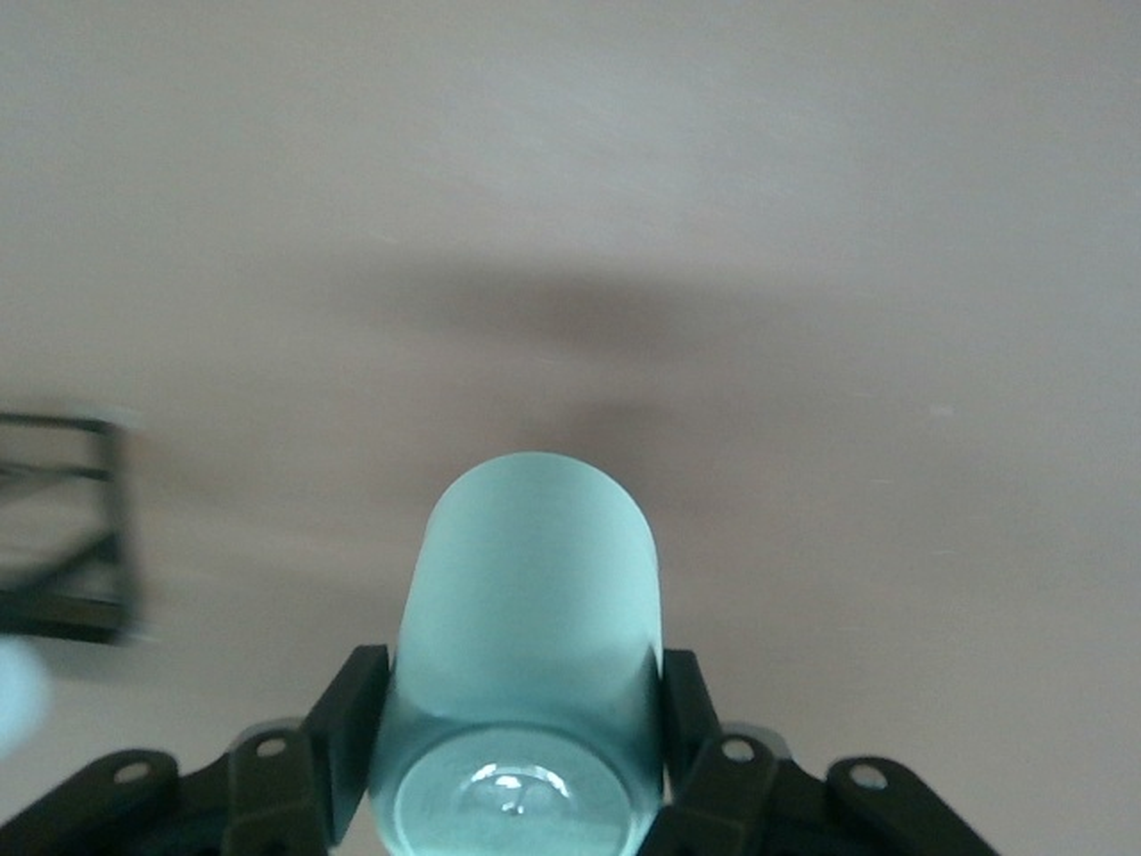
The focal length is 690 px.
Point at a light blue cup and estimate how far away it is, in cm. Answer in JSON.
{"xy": [521, 740], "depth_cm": 11.9}
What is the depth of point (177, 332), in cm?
33.9
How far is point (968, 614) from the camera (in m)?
0.375
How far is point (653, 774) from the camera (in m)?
0.126
